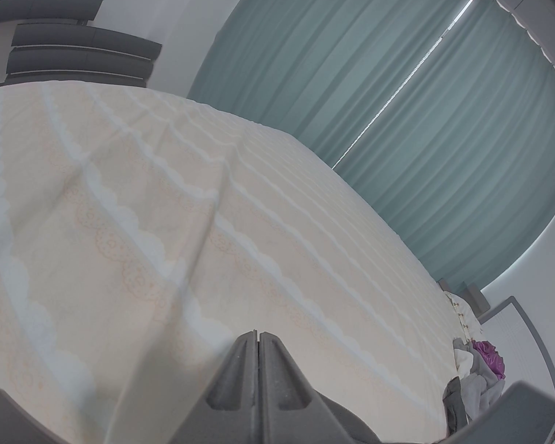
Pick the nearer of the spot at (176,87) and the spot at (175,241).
spot at (175,241)

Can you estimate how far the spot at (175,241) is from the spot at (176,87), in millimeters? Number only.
2551

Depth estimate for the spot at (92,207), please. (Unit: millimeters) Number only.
93

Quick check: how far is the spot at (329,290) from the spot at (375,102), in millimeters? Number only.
1559

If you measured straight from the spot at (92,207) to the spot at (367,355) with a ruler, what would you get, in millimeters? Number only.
272

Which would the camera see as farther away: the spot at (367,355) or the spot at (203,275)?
spot at (367,355)

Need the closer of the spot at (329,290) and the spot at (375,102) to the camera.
spot at (329,290)

